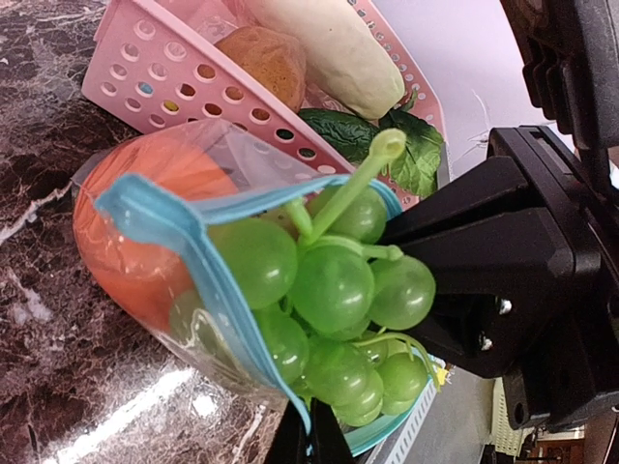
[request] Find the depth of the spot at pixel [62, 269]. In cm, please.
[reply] 12.1
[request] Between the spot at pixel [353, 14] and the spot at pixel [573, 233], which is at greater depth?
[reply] spot at pixel [353, 14]
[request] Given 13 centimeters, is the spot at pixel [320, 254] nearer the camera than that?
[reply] yes
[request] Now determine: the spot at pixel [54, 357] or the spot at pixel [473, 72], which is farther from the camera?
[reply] spot at pixel [473, 72]
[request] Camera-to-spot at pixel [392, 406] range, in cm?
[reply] 10.2
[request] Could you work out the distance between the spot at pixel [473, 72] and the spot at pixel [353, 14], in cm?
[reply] 43.9
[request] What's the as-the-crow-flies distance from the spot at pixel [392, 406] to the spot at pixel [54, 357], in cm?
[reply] 13.9
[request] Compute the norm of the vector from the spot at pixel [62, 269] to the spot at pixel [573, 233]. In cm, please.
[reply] 18.5
